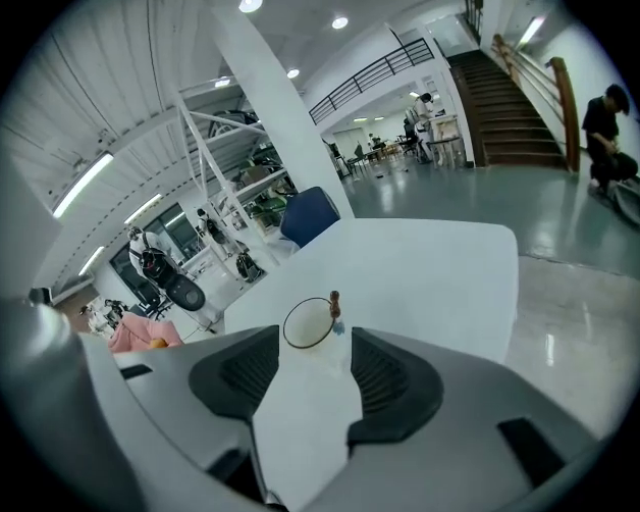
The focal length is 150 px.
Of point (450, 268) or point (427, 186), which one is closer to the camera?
point (450, 268)

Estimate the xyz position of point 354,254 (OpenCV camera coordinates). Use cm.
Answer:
(9.9, -0.4, 44.3)

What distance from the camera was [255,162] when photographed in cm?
119.5

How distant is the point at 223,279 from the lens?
286.7 cm

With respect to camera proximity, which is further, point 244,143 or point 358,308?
point 244,143

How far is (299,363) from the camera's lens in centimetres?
24.4

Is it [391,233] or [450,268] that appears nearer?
[450,268]

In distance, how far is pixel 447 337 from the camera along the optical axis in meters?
0.171

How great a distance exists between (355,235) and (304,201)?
1.920 ft

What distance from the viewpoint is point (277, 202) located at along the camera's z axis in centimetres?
123.6

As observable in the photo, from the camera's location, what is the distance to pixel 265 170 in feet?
3.396

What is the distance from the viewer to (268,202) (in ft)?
4.152

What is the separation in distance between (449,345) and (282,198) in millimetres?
1337

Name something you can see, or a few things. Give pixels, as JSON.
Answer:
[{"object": "dark brown handle", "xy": [335, 302]}]

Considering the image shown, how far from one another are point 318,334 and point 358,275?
21.4 centimetres

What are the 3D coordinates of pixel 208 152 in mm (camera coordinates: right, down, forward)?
(-710, -662, 743)

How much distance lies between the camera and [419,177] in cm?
208.0
